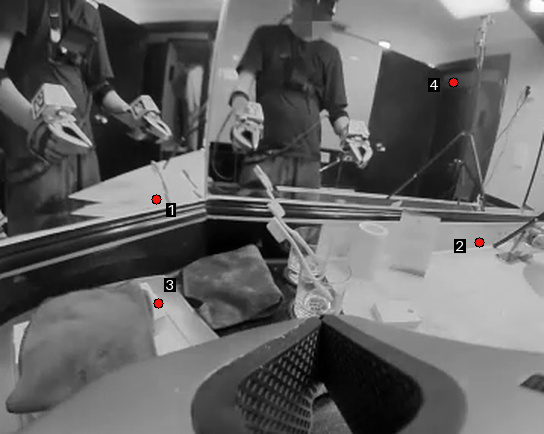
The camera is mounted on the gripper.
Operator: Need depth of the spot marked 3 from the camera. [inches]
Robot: Approximately 11.3 in
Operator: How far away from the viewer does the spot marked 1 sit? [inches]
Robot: Approximately 14.0 in
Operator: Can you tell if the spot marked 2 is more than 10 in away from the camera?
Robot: Yes
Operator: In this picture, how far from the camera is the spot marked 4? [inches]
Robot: Approximately 57.2 in
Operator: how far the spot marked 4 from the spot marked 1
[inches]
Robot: Approximately 95.7 in
